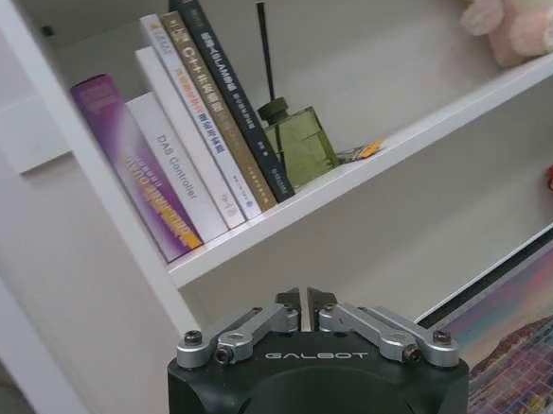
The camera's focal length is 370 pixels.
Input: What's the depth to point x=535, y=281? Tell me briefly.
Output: Measured from the camera, point x=535, y=281 is 0.35 m away.
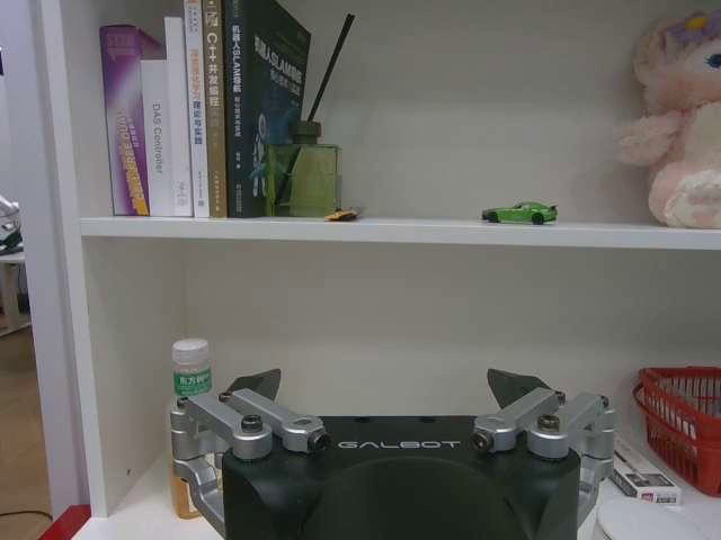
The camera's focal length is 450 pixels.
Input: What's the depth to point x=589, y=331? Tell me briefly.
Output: Measured from the camera, point x=589, y=331 is 0.71 m away.
